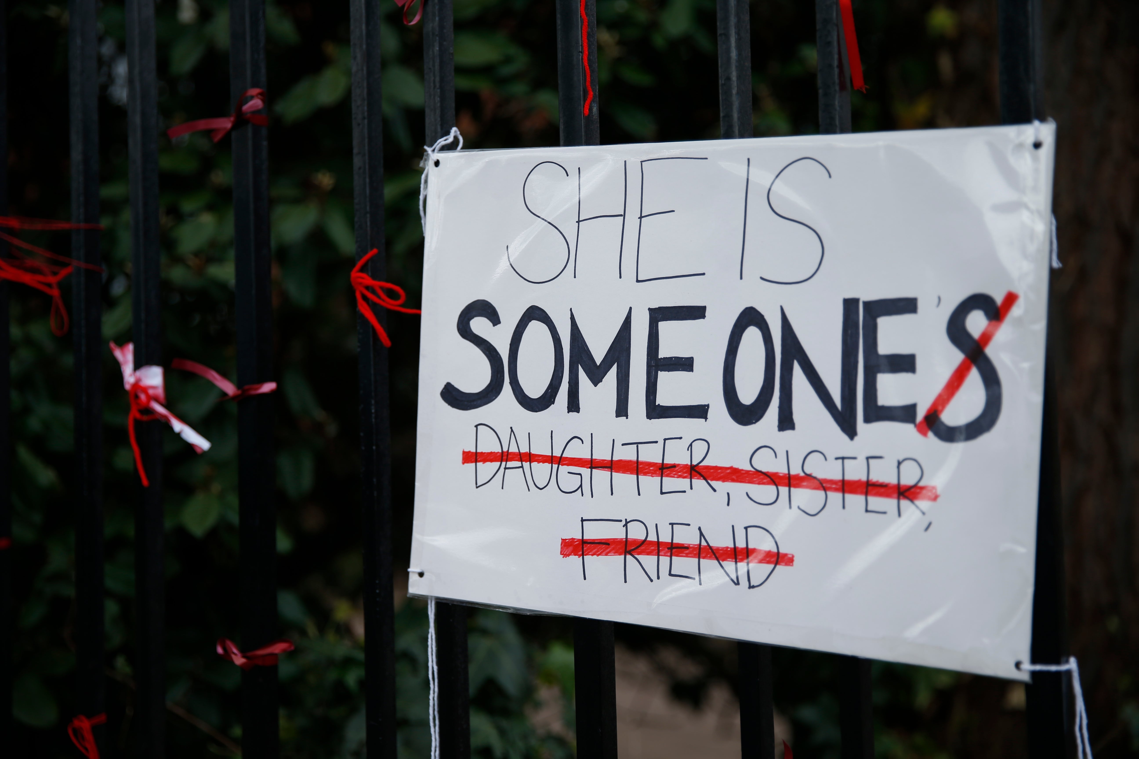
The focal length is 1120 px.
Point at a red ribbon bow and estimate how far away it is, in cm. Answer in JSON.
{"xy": [149, 403], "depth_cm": 84.7}
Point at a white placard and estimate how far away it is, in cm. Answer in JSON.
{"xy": [743, 388], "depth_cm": 67.4}
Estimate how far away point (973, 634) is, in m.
0.62
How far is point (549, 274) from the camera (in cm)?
73.0
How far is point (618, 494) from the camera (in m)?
0.71
